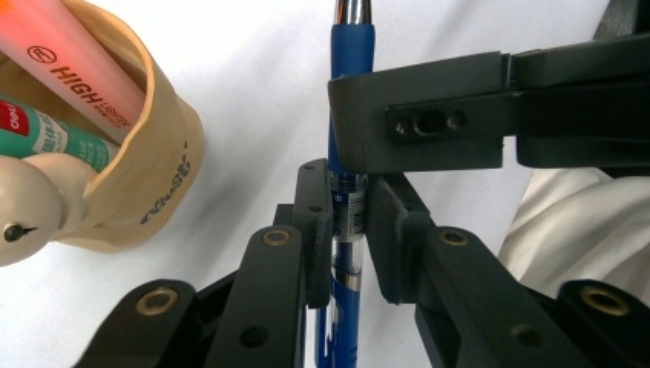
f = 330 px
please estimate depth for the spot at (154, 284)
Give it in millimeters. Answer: The depth is 64 mm.
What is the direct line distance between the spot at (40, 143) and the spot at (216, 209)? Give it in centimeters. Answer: I'd say 8.1 cm.
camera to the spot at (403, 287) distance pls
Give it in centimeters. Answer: The camera is 8.1 cm from the spot at (403, 287).
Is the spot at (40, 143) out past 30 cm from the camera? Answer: no
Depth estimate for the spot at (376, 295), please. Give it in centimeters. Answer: It's roughly 18.3 cm from the lens.
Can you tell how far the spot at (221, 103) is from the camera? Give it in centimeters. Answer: About 18.5 cm.
